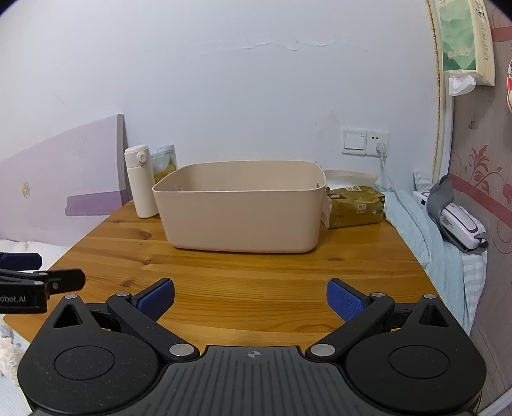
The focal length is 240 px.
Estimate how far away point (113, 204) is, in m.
0.802
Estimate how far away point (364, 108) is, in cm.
65.8
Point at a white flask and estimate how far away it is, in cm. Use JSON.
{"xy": [141, 182], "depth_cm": 52.2}
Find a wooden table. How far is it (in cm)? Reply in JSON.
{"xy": [256, 272], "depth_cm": 36.2}
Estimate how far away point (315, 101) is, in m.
0.672
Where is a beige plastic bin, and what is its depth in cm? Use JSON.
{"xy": [240, 214], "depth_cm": 35.7}
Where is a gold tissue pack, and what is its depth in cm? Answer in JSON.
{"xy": [355, 208], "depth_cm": 44.4}
